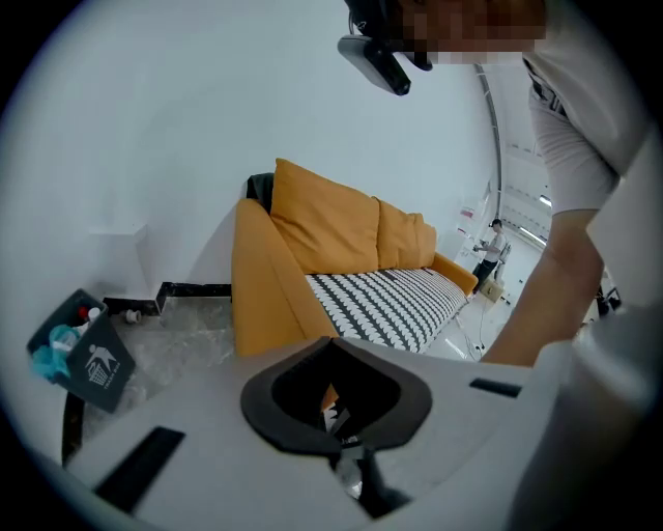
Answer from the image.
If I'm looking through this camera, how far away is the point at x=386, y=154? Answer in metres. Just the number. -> 0.722
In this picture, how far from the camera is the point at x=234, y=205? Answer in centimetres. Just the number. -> 52.0
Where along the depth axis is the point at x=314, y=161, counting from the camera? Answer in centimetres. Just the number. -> 57.8
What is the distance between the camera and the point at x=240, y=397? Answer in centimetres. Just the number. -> 4.9
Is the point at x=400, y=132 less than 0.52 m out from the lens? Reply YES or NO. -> NO
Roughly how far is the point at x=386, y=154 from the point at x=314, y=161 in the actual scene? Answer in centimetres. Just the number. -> 43.1
